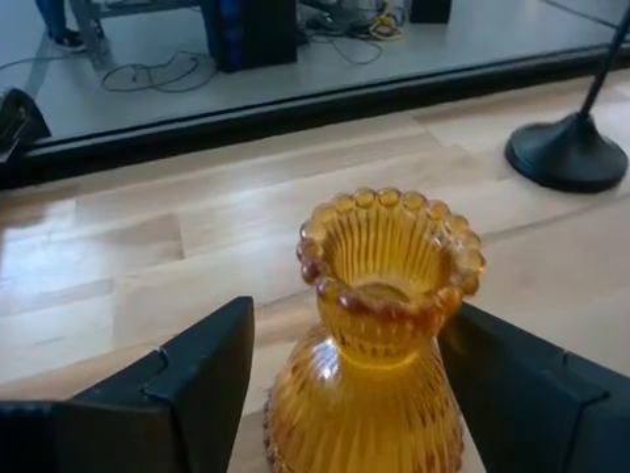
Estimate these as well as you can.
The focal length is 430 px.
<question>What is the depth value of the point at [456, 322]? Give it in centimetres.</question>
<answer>9.5 centimetres</answer>
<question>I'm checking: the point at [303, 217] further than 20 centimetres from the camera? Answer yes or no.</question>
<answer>yes</answer>
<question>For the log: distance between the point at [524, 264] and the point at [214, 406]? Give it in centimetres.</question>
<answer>23.2 centimetres</answer>
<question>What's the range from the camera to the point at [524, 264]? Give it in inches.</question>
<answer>10.1 inches</answer>
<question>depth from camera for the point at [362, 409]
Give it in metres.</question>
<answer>0.100 metres</answer>
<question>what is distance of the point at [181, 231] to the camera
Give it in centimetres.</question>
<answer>26.8 centimetres</answer>
